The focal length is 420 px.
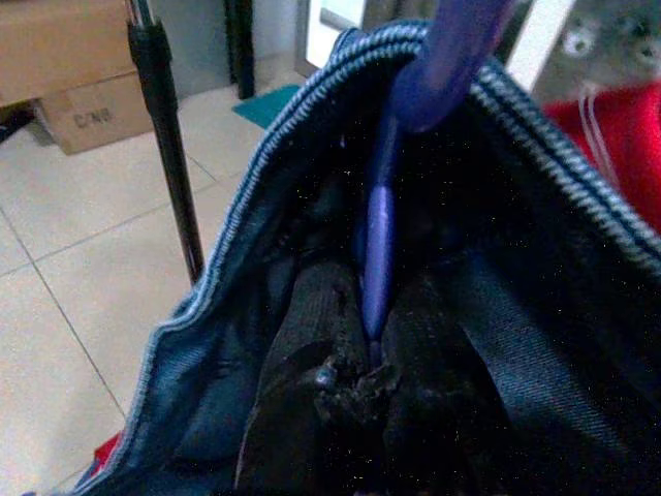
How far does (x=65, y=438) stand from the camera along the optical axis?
2.520ft

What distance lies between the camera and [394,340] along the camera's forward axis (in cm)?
6.3

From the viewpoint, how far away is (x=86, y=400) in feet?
2.68

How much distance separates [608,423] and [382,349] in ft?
0.18

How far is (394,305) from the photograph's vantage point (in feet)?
0.23

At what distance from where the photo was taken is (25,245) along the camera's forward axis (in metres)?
1.05

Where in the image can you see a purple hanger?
(387, 207)

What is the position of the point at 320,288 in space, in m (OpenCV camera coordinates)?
(-0.002, 0.008, 0.071)

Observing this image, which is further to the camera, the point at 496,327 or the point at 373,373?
the point at 496,327

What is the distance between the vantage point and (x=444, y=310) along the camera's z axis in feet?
0.22

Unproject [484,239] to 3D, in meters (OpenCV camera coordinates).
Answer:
(0.034, -0.001, 0.092)

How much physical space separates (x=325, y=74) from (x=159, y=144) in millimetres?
374

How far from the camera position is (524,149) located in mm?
58

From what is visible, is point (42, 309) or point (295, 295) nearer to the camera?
point (295, 295)

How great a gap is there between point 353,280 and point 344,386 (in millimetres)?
22

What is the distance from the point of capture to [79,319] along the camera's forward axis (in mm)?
929

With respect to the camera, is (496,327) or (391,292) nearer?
(391,292)

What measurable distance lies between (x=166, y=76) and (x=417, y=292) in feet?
1.17
